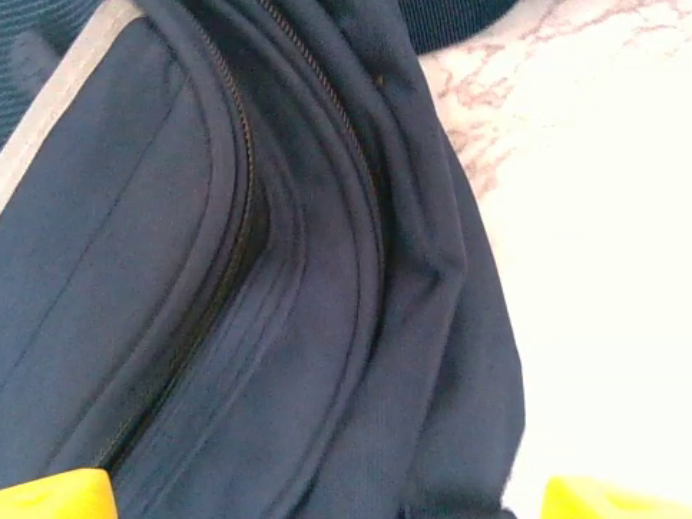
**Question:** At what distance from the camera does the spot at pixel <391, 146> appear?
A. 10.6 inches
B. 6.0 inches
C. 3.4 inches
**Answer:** B

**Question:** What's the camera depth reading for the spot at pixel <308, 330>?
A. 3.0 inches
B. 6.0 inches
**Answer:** B

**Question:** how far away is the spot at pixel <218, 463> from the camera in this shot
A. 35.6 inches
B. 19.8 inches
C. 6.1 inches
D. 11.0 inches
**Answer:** C

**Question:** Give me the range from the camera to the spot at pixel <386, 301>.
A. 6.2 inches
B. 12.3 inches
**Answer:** A

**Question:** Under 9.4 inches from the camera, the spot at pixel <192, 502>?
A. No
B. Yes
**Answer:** B

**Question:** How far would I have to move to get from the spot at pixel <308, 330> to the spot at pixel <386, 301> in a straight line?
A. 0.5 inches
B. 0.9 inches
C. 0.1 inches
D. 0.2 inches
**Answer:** B

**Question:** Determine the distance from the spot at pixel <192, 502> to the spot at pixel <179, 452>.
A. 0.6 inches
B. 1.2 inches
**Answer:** A

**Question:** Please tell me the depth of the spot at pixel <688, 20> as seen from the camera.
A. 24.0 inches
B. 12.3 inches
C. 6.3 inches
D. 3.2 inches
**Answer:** C

